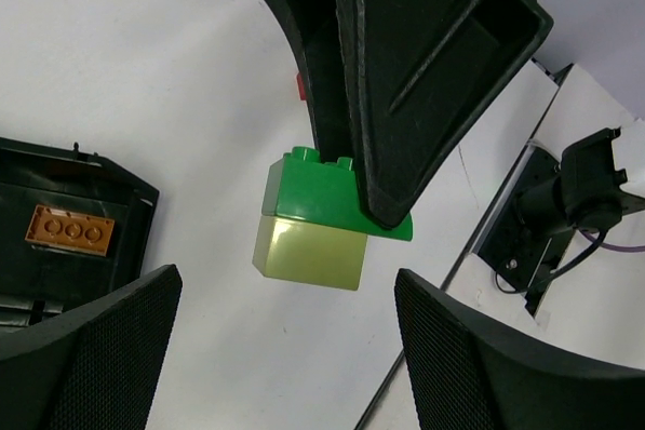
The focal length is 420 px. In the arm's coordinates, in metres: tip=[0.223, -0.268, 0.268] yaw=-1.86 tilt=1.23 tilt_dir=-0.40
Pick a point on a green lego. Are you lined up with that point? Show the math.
Green lego: pixel (309, 190)
Going straight down, the gripper lands at: (285, 275)
Gap right in the image ≈ -0.001 m
Gap up in the image ≈ 0.021 m
Image right, in the arm's axes = (cos(yaw), sin(yaw)) = (cos(-1.86), sin(-1.86)) = (-0.285, -0.958)
Image up, in the arm's axes = (-sin(yaw), cos(yaw)) = (0.958, -0.285)
Move = gap right × image right + gap up × image up = -0.001 × (-0.285, -0.958) + 0.021 × (0.958, -0.285) = (0.020, -0.005) m
New position = tip + move = (0.223, -0.268) + (0.020, -0.005) = (0.243, -0.273) m
Distance to move = √(0.020² + (-0.005)²) = 0.021 m
Lined up (within 0.02 m)? 0.021 ≥ 0.02, so no
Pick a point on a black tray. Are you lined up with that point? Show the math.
Black tray: pixel (16, 282)
Going straight down, the gripper lands at: (285, 275)
Gap right in the image ≈ -0.163 m
Gap up in the image ≈ 0.033 m
Image right, in the arm's axes = (cos(yaw), sin(yaw)) = (cos(-1.86), sin(-1.86)) = (-0.285, -0.958)
Image up, in the arm's axes = (-sin(yaw), cos(yaw)) = (0.958, -0.285)
Move = gap right × image right + gap up × image up = -0.163 × (-0.285, -0.958) + 0.033 × (0.958, -0.285) = (0.078, 0.147) m
New position = tip + move = (0.223, -0.268) + (0.078, 0.147) = (0.301, -0.121) m
Distance to move = √(0.078² + 0.147²) = 0.166 m
Lined up (within 0.02 m)? 0.166 ≥ 0.02, so no
